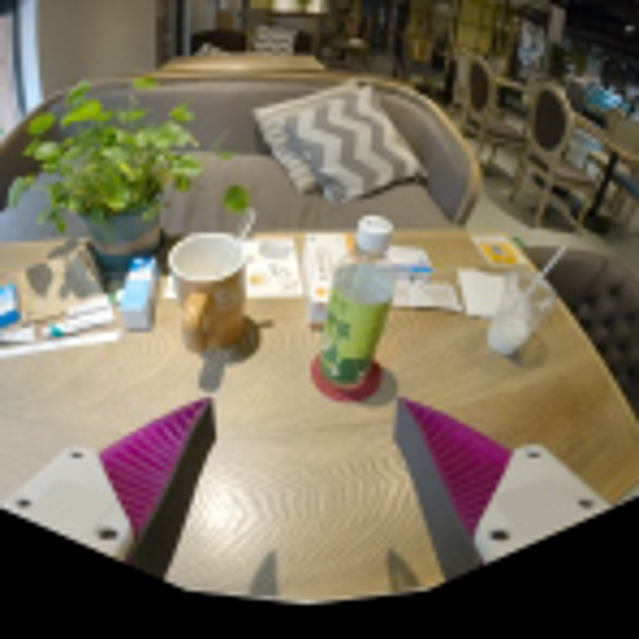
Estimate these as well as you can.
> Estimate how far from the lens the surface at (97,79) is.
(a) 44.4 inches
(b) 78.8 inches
(a)
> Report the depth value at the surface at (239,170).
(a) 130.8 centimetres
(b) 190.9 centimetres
(a)
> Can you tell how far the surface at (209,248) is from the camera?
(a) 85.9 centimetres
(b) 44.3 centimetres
(b)
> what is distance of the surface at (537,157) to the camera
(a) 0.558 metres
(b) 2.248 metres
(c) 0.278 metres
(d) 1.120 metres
(b)
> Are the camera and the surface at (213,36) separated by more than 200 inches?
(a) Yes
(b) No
(b)
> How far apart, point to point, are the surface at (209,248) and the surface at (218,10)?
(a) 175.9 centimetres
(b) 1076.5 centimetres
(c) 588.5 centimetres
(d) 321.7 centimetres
(c)
